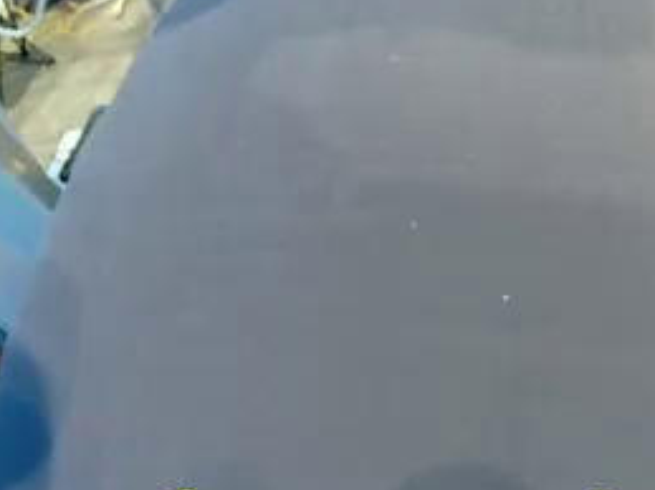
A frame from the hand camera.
### Is the surface at (638, 167) nearer to the camera than the surface at (29, 51), or the other way round?
the surface at (638, 167)

### Tell me how far into the scene the surface at (557, 203) sits, measured from the camera.
25.7cm

### Give the depth of the surface at (625, 44) relative to the camera.
30.4cm

### What depth would a depth sensor at the camera report for the surface at (208, 1)?
43.5cm

### What depth does the camera see the surface at (309, 173) at?
30.5cm

